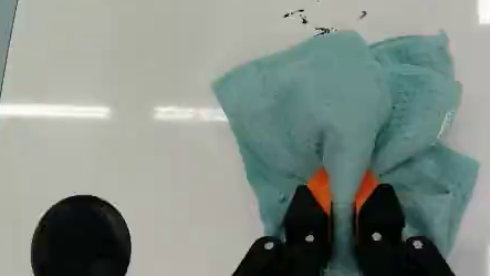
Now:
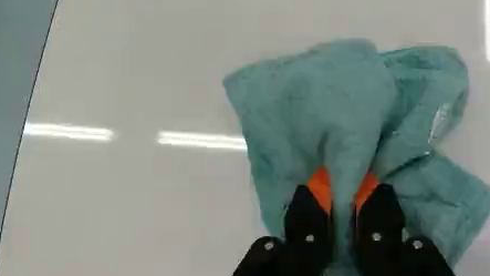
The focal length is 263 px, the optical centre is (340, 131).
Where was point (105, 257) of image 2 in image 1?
[100, 66]
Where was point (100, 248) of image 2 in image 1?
[95, 59]
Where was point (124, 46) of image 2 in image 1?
out of view
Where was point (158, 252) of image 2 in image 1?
[146, 57]
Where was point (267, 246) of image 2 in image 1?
on the gripper
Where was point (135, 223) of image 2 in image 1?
[124, 37]
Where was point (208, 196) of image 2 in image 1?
[187, 11]
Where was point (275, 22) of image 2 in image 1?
out of view
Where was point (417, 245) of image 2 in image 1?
on the gripper
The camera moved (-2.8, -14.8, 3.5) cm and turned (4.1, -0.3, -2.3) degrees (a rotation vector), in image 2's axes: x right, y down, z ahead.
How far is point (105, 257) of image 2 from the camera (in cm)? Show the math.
Match in image 1: (100, 66)
Lens distortion: too large to triangulate
Depth ≈ 20.0 cm
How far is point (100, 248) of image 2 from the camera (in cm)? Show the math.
Match in image 1: (95, 59)
Lens distortion: too large to triangulate
Depth ≈ 20.2 cm
